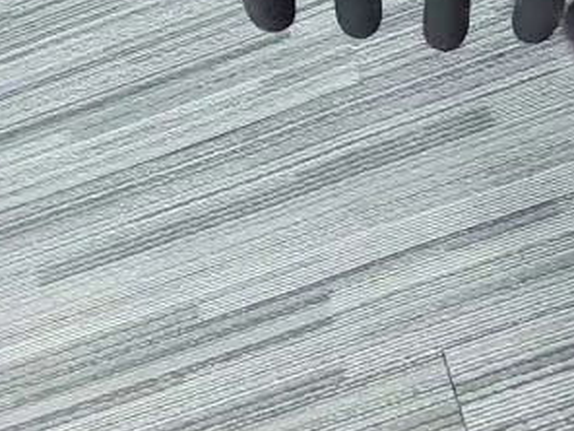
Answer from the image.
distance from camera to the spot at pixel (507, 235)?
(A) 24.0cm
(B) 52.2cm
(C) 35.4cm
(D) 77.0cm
(B) 52.2cm
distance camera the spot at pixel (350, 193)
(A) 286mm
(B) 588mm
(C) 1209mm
(B) 588mm
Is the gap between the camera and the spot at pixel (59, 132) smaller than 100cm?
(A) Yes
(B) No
(A) Yes
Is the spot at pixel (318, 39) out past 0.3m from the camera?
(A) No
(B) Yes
(B) Yes
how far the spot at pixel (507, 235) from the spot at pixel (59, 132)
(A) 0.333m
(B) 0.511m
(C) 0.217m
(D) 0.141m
(B) 0.511m
